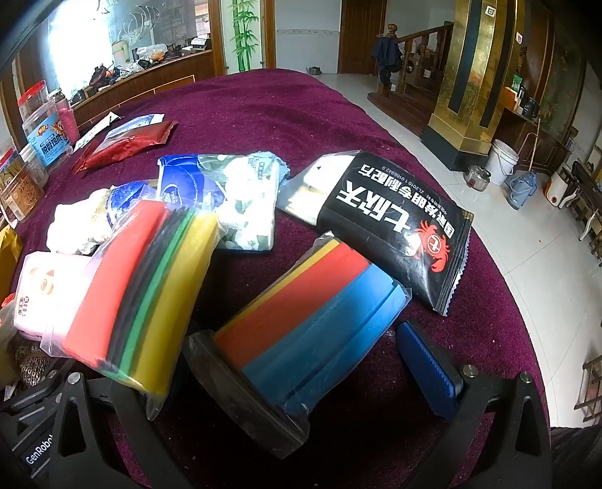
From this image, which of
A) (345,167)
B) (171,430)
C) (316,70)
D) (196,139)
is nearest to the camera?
(171,430)

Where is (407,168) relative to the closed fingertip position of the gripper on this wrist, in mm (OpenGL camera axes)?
(99, 116, -60)

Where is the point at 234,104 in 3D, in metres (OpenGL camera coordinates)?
(-0.108, 0.246, -0.312)

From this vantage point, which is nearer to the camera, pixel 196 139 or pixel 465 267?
pixel 465 267

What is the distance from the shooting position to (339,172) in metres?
0.135

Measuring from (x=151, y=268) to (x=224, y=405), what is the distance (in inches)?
2.44

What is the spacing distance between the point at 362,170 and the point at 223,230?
3.38 inches

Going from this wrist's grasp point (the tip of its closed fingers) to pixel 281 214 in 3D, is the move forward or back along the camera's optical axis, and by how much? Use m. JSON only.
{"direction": "forward", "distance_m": 0.027}

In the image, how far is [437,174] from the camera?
1504 mm

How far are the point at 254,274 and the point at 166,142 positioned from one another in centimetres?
24.7

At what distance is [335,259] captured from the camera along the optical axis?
0.113 m

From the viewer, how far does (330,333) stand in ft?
0.300

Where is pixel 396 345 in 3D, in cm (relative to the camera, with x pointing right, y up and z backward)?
(4.9, -4.7, -10.3)

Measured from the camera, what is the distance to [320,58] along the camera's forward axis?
3.058 m

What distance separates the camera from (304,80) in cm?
40.1

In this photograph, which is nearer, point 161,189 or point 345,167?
point 161,189

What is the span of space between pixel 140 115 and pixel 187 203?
44.8 cm

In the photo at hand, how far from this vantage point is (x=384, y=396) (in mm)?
89

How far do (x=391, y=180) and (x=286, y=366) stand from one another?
0.110 metres

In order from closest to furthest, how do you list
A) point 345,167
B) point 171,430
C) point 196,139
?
point 171,430, point 345,167, point 196,139

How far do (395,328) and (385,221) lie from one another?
5.7 centimetres

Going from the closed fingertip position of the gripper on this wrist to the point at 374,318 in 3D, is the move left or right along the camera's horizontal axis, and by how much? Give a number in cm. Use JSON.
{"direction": "right", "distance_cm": 3.2}

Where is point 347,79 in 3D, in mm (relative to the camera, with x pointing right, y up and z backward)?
(824, 3038, -3147)

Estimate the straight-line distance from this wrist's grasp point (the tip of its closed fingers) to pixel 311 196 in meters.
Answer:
0.073

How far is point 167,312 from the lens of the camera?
0.228ft

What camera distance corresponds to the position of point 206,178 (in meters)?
0.115

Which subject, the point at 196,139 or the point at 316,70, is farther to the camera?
the point at 316,70
